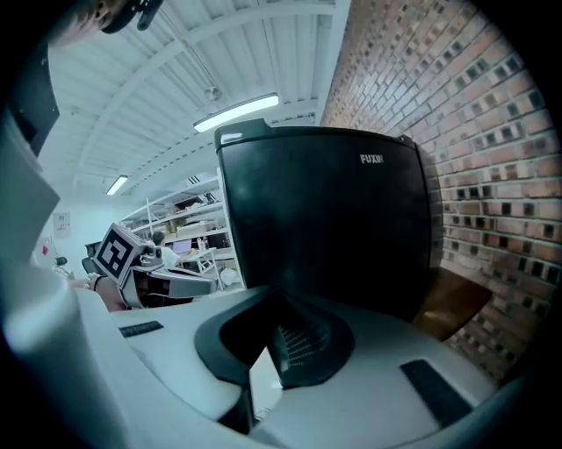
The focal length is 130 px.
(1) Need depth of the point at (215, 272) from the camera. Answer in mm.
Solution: 1964
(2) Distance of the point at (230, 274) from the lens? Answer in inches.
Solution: 79
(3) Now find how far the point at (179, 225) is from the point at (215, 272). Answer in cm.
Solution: 130
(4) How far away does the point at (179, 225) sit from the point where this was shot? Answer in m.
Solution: 2.35
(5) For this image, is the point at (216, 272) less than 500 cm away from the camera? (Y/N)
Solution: Y.
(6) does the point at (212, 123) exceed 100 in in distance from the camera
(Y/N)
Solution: N.
